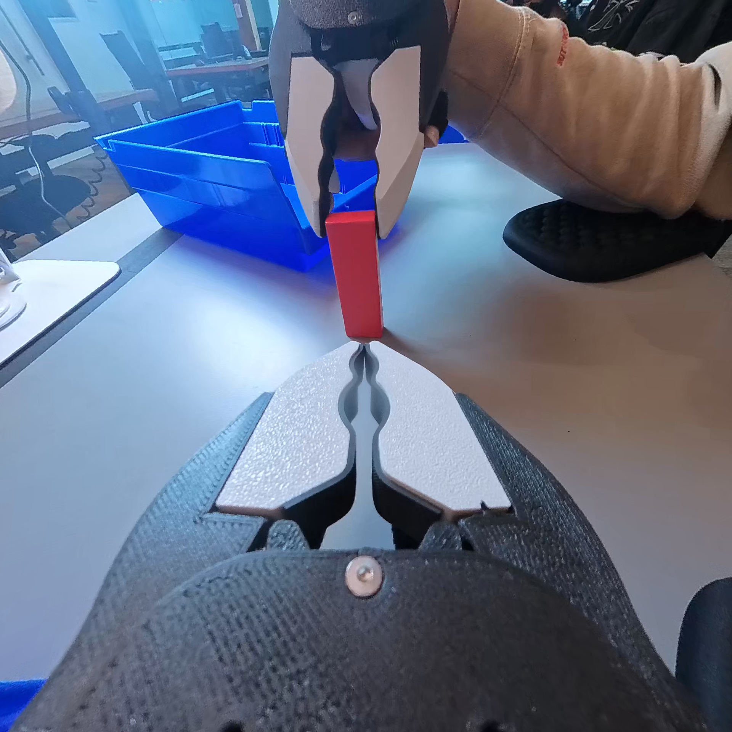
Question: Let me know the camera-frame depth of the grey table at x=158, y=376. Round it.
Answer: 0.23 metres, roughly.

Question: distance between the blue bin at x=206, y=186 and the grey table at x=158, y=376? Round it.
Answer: roughly 0.19 metres

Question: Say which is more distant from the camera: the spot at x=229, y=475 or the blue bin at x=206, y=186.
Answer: The blue bin at x=206, y=186 is further.

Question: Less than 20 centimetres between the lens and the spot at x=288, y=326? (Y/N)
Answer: N

